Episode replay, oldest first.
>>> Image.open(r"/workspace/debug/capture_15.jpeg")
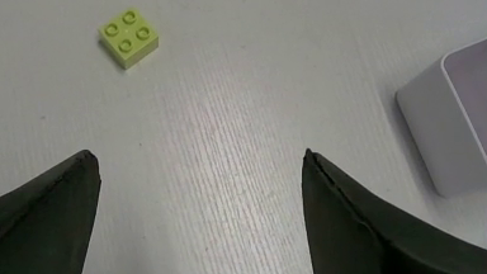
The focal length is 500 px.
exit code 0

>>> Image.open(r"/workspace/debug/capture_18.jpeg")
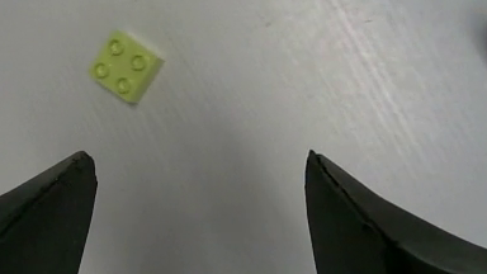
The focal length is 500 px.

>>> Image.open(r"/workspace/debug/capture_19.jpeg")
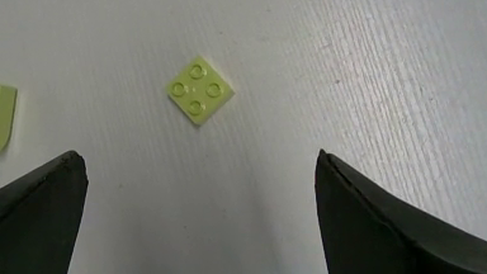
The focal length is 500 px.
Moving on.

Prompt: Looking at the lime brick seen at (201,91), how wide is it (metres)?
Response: 0.033 metres

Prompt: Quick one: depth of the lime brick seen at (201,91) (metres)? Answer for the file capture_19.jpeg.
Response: 0.313 metres

